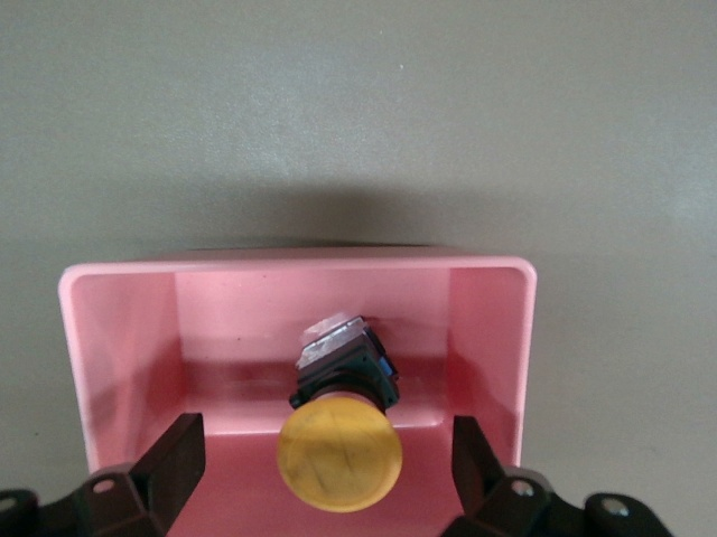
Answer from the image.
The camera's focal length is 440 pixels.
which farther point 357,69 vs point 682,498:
point 682,498
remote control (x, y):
No remote control in view
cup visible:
Nope
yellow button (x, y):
338,457
